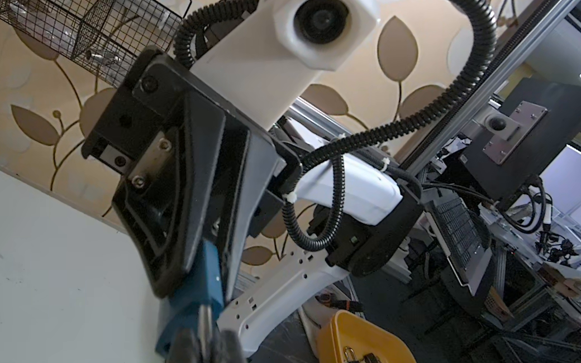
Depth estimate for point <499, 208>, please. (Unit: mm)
approximately 703mm
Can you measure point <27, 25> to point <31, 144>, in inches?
approximately 13.0in
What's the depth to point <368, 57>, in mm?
approximately 727mm
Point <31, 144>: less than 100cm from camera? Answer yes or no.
yes
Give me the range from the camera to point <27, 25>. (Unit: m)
approximately 0.456m
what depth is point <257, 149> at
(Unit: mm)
approximately 166mm
